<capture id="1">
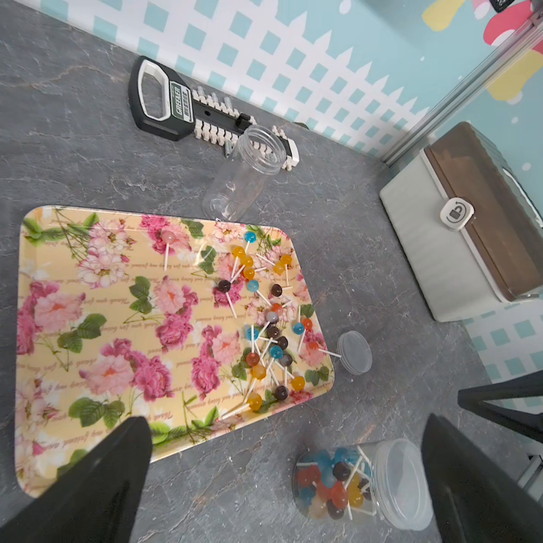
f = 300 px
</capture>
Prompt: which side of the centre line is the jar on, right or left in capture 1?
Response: right

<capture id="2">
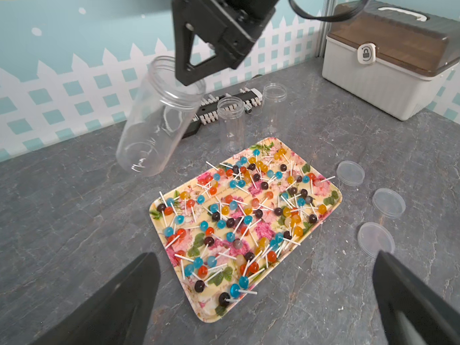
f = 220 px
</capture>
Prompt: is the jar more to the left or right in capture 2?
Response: left

